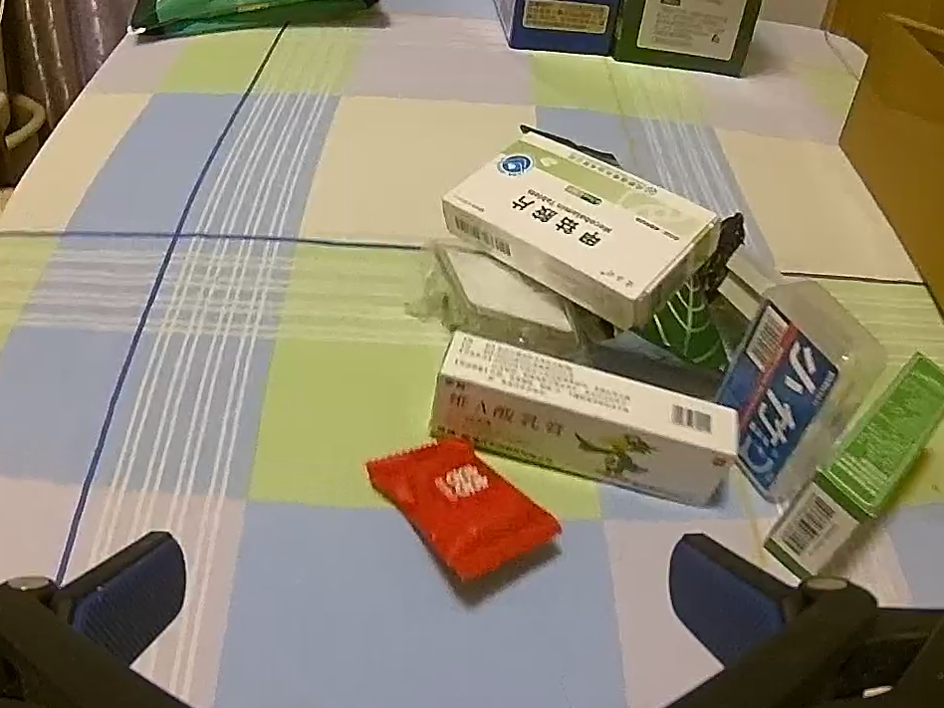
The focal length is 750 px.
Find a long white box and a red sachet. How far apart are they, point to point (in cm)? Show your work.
Long white box: at (583, 427), depth: about 29.4 cm
Red sachet: at (461, 507), depth: about 27.7 cm
Difference in the image plane: about 5.7 cm
Depth difference = 29.4 - 27.7 = 1.7 cm
Distance = sqrt(difference in the image plane^2 + depth difference^2) = sqrt(5.7^2 + 1.7^2) = 5.9 cm
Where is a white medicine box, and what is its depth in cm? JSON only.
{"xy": [578, 237], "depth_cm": 33.6}
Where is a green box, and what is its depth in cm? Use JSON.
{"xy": [863, 465], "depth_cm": 25.4}
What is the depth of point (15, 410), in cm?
31.8
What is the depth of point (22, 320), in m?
0.36
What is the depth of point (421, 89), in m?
0.54
